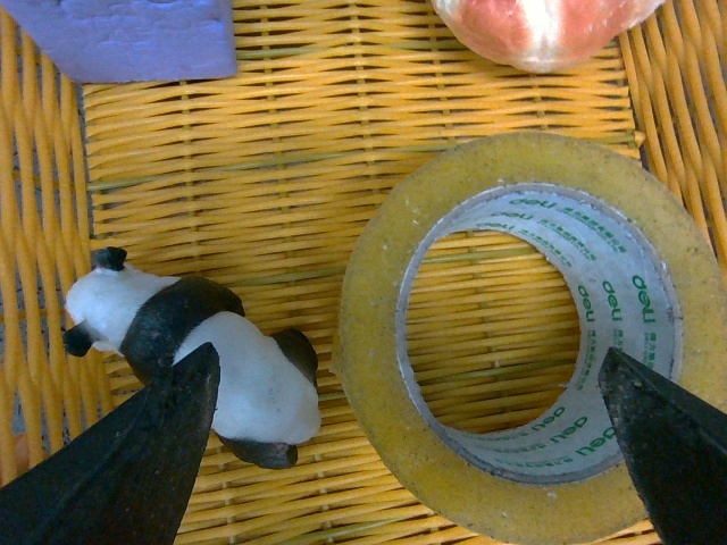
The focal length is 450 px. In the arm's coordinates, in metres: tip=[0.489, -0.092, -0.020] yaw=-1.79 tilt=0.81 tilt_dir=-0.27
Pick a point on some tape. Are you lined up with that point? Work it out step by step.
Tape: at (375, 342)
Spot straight below the gripper: (399, 367)
Error right in the image ≈ -0.006 m
Error up in the image ≈ 0.006 m
Image right, in the arm's axes = (cos(yaw), sin(yaw)) = (cos(-1.79), sin(-1.79)) = (-0.217, -0.976)
Image up, in the arm's axes = (-sin(yaw), cos(yaw)) = (0.976, -0.217)
Move = error right · image right + error up · image up = -0.006 · (-0.217, -0.976) + 0.006 · (0.976, -0.217) = (0.007, 0.005) m
Goal = tip + move = (0.489, -0.092) + (0.007, 0.005) = (0.496, -0.087) m
Distance to move = √(0.007² + 0.005²) = 0.009 m
Lined up (within 0.02 m)? 0.009 < 0.02, so yes
